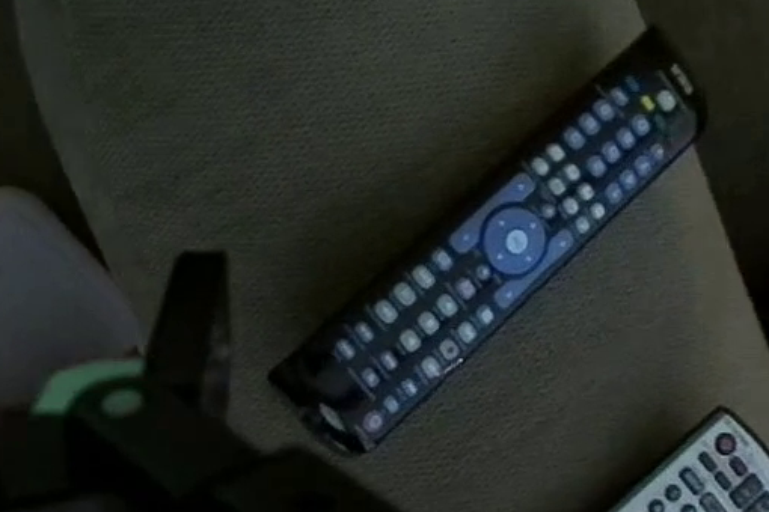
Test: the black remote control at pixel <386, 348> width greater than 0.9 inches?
yes

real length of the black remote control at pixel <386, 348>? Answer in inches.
The physical length of the black remote control at pixel <386, 348> comes to roughly 8.1 inches.

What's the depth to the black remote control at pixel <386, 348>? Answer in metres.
The camera sees the black remote control at pixel <386, 348> at a depth of 0.404 metres.

